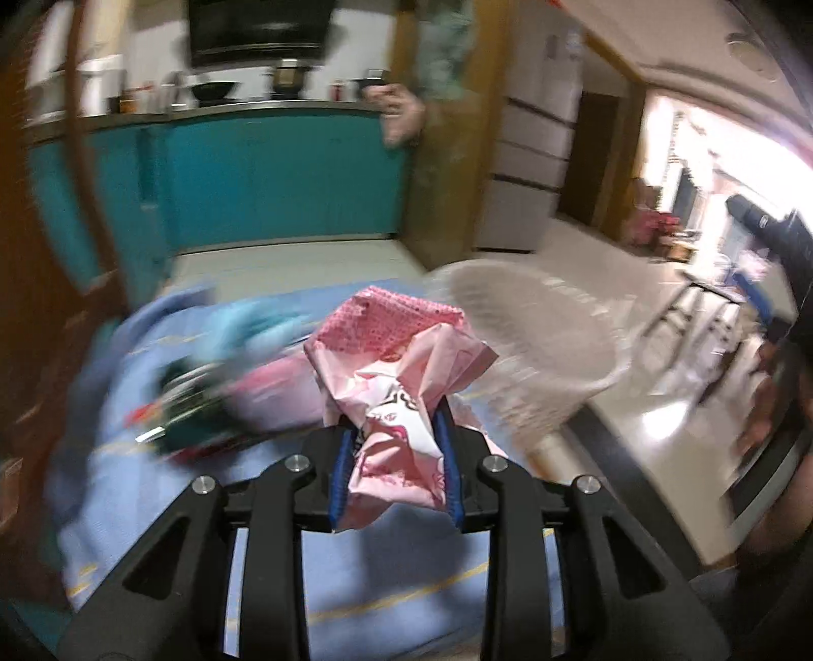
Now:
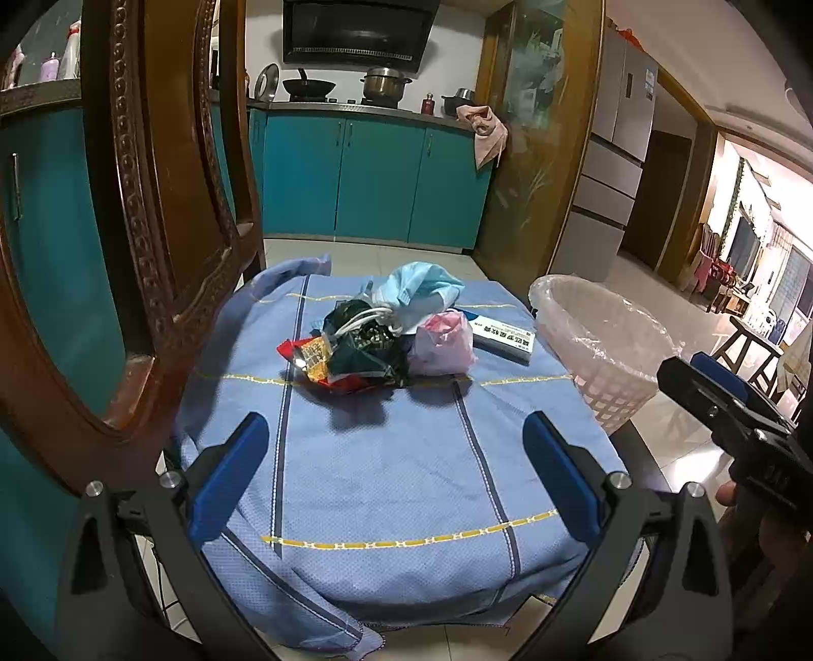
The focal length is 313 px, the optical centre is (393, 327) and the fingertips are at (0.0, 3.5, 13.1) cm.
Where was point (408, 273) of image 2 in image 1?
[220, 322]
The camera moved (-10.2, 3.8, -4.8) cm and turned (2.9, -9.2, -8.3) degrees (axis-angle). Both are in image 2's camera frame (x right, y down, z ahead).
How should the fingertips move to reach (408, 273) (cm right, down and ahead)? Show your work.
In image 1: (220, 322)
Lens distortion: too large to triangulate
Estimated depth: about 26.9 cm
Right of the camera = (x - centre x) * depth / focal length = (408 - 393) * 26.9 / 313 = 1.3 cm
Down from the camera = (y - centre y) * depth / focal length = (273 - 327) * 26.9 / 313 = -4.6 cm
Offset = (right, down, depth) - fingertips = (1.3, -4.6, 26.9) - (0.0, 3.5, 13.1) = (1.3, -8.1, 13.8) cm
Would the fingertips close on that exact spot? no
